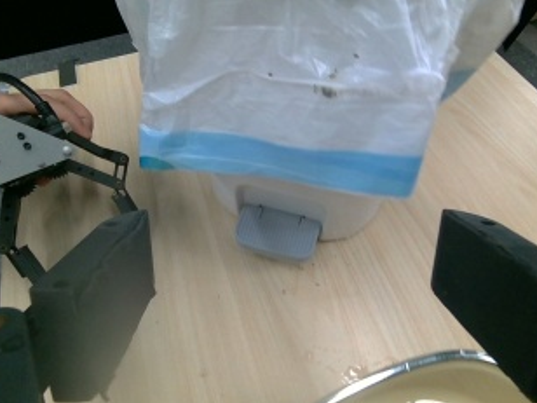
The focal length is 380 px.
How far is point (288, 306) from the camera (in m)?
0.312
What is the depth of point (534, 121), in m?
0.418
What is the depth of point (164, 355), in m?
0.293
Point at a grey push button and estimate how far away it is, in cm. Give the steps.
Pixel: (276, 232)
Edges: (237, 223), (314, 244)
Apparent span = √((314 - 237)² + (244 - 223)²) = 80 px
Physical span ≈ 6.7 cm
Distance = focal length · physical span / apparent span = 380 · 6.7 / 80 = 31.8 cm
